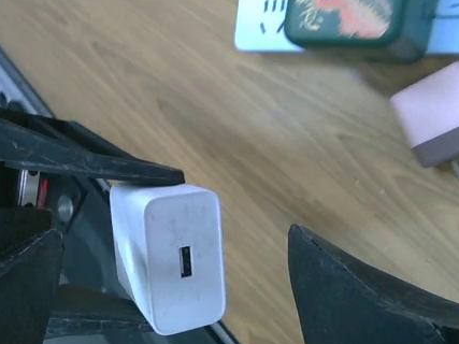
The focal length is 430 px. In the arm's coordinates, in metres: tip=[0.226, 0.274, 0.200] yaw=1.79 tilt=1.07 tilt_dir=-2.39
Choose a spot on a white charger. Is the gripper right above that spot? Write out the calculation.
White charger: pixel (167, 227)
Going straight down, the gripper lands at: (201, 232)
Gap right in the image ≈ -0.008 m
Gap up in the image ≈ 0.003 m
Image right, in the arm's axes = (cos(yaw), sin(yaw)) = (cos(1.79), sin(1.79)) = (-0.217, 0.976)
Image up, in the arm's axes = (-sin(yaw), cos(yaw)) = (-0.976, -0.217)
Move = gap right × image right + gap up × image up = -0.008 × (-0.217, 0.976) + 0.003 × (-0.976, -0.217) = (-0.001, -0.008) m
New position = tip + move = (0.226, 0.274) + (-0.001, -0.008) = (0.225, 0.266) m
Length of the move = √((-0.001)² + (-0.008)²) = 0.008 m
Lined up (within 0.02 m)? 0.008 < 0.02, so yes
